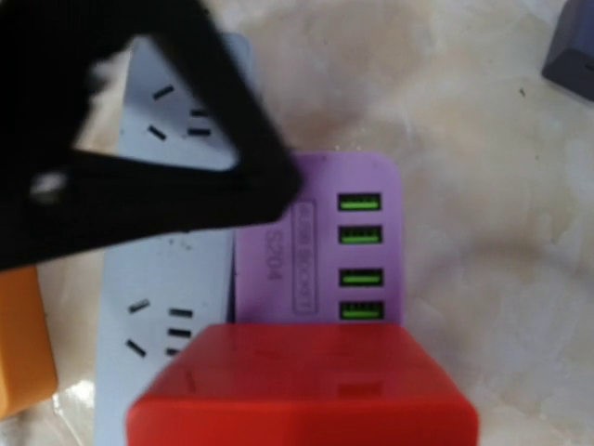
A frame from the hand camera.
### As seen in the photo, which lies farther from the camera: pixel (43, 214) or pixel (359, 351)?
pixel (359, 351)

### As seen in the photo, which lies farther from the camera: pixel (198, 67) or pixel (108, 106)?
pixel (108, 106)

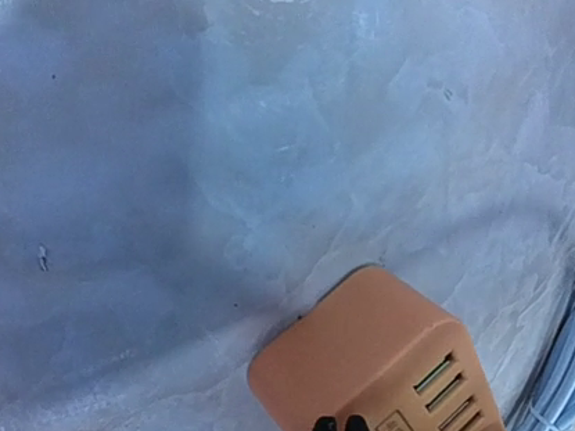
### As seen in the photo, which lies farther from the camera: pixel (211, 345) or pixel (171, 39)?
pixel (211, 345)

### As seen in the photo, which lies farther from the camera: pixel (100, 6) or pixel (538, 251)?
pixel (538, 251)

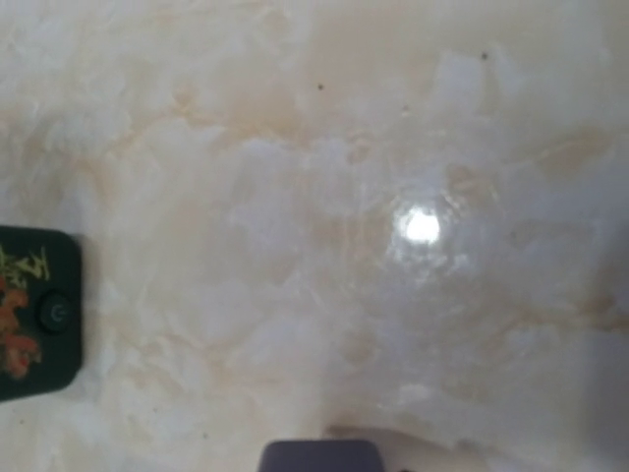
### As seen in the photo, which lies farther from the camera: pixel (255, 193) or pixel (622, 239)?
pixel (255, 193)

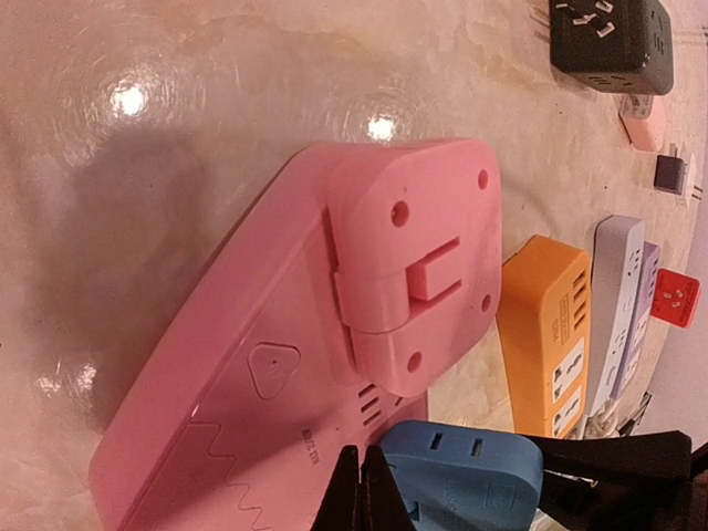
### As seen in the photo, which lies farther from the camera: pixel (574, 308) or pixel (429, 459)?
pixel (574, 308)

